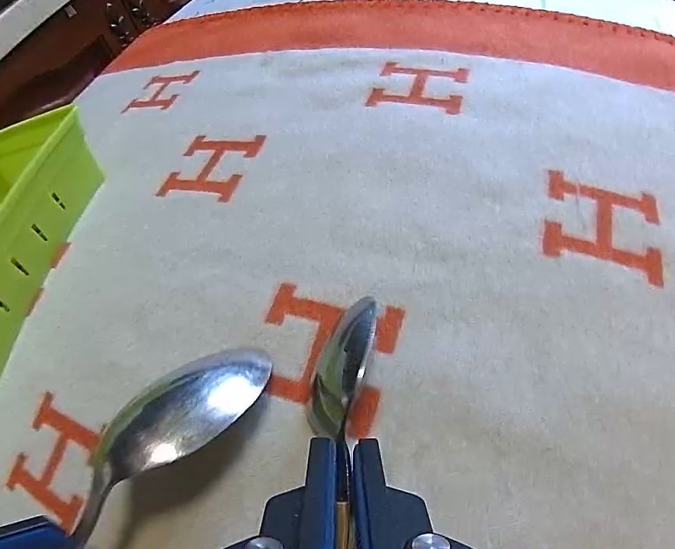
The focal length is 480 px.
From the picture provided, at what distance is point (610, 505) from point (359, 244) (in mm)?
121

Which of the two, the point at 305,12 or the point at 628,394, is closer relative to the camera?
the point at 628,394

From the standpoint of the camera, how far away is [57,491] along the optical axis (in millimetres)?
141

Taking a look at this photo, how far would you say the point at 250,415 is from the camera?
5.67 inches

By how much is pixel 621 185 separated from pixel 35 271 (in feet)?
0.879

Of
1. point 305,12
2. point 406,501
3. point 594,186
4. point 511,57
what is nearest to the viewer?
point 406,501

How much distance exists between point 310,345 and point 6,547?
0.113 metres

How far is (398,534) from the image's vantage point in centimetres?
8.0

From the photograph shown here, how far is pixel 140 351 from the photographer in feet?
0.554

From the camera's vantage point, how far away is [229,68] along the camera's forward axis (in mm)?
285

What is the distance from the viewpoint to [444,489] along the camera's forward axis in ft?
0.388

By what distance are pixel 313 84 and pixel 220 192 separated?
8.6 centimetres

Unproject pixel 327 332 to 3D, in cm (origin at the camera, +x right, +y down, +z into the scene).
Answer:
(-0.3, 1.9, 15.5)

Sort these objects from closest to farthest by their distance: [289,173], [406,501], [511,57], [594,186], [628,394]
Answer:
[406,501] < [628,394] < [594,186] < [289,173] < [511,57]

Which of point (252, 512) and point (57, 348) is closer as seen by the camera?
point (252, 512)

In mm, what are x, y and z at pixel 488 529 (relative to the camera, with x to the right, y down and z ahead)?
(41, 67, 109)

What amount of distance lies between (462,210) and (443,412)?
78 millimetres

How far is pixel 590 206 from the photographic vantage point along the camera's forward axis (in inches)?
6.39

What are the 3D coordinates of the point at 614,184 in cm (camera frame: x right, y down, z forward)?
(11.0, -3.9, 16.6)

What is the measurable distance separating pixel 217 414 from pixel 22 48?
471 mm

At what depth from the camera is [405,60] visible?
0.800 feet

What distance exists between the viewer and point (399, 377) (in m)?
0.140

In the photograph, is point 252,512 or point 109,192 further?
point 109,192
